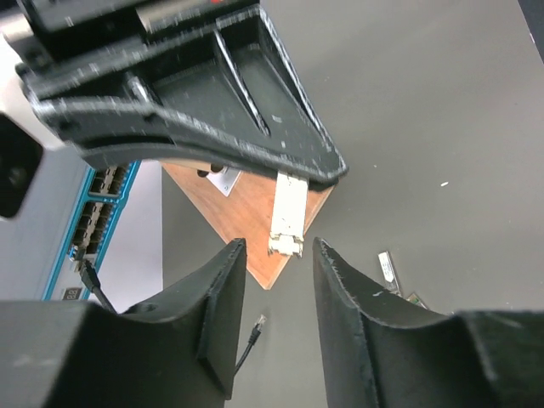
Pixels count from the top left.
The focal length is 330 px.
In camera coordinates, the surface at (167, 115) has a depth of 131 mm.
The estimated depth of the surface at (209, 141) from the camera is 140 mm.
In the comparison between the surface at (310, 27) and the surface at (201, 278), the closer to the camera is the surface at (201, 278).
